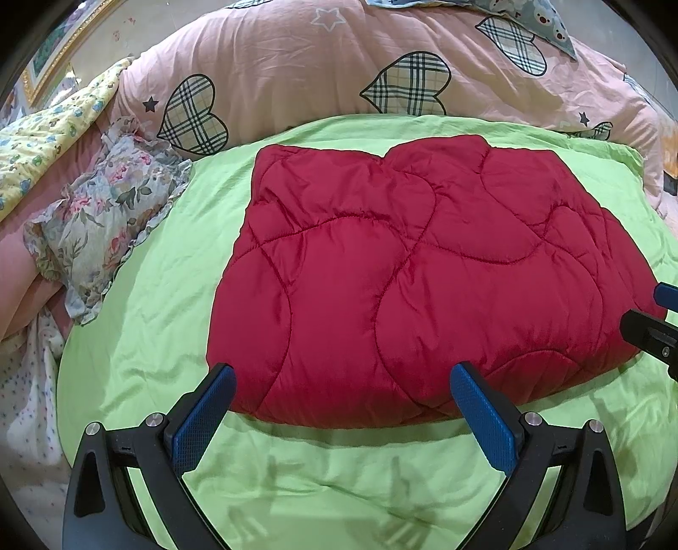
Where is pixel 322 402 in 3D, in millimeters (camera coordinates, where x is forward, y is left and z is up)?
(184, 14, -87)

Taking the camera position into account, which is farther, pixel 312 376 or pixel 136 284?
pixel 136 284

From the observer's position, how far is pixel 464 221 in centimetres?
22.6

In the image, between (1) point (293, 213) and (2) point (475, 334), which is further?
(1) point (293, 213)

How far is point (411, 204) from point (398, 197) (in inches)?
0.63

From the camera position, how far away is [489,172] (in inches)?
10.17

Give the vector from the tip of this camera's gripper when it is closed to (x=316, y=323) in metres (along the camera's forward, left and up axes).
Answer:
(0.066, 0.019, 0.007)

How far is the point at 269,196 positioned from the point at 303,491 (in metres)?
0.321

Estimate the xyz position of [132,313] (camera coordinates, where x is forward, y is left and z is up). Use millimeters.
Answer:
(362, 373, -48)

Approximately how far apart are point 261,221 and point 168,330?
0.229m

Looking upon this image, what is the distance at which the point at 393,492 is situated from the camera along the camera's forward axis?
0.196 metres

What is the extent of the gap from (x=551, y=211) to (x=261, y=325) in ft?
1.046

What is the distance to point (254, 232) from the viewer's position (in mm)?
255

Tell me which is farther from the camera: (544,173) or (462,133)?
(462,133)

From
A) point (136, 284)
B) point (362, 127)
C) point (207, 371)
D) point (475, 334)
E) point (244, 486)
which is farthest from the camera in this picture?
point (362, 127)

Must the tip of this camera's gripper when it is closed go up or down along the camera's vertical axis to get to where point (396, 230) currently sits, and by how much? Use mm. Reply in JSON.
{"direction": "up", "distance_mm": 87}

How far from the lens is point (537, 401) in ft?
0.659

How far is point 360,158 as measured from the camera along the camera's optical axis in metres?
0.294

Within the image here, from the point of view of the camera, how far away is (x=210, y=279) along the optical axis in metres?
0.365

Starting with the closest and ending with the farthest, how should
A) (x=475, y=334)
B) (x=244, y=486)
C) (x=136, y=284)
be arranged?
(x=475, y=334) < (x=244, y=486) < (x=136, y=284)

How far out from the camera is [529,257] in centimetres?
19.3

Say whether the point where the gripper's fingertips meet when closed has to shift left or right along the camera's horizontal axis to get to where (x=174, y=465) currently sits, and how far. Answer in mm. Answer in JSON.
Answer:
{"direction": "left", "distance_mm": 48}

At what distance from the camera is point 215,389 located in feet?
0.296

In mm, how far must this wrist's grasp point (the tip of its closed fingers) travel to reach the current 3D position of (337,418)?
92

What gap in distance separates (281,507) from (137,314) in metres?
0.383

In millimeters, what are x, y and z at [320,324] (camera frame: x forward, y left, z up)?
(195, 16, -28)

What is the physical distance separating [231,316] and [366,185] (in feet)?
0.611
